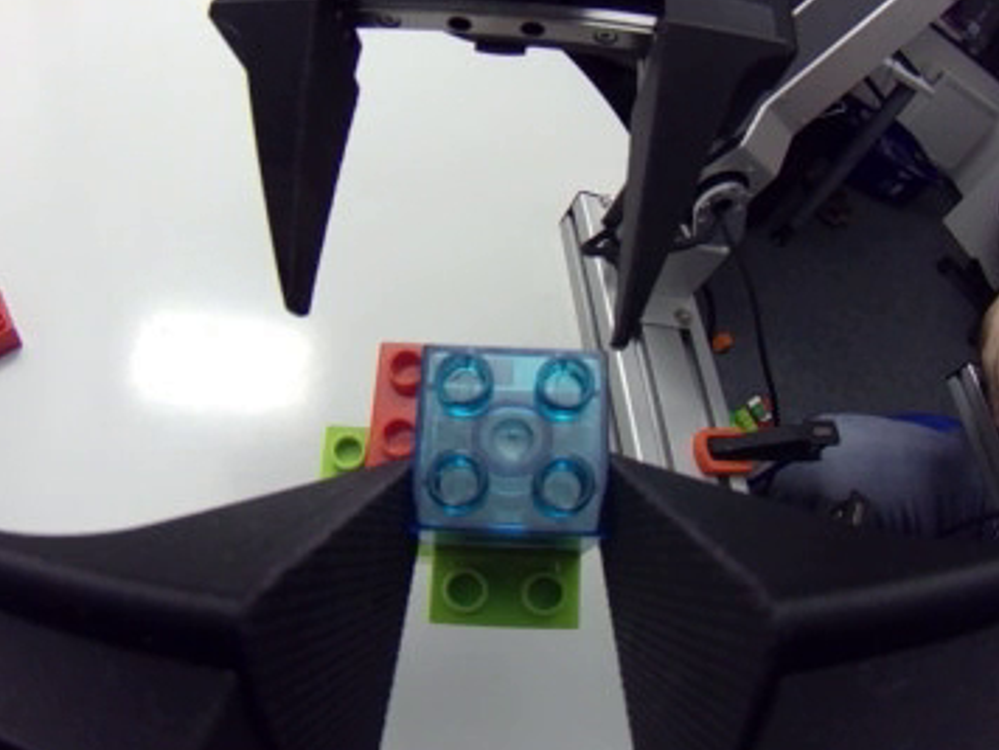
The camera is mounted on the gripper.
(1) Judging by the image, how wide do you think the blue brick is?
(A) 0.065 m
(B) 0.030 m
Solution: B
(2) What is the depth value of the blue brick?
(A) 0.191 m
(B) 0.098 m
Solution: B
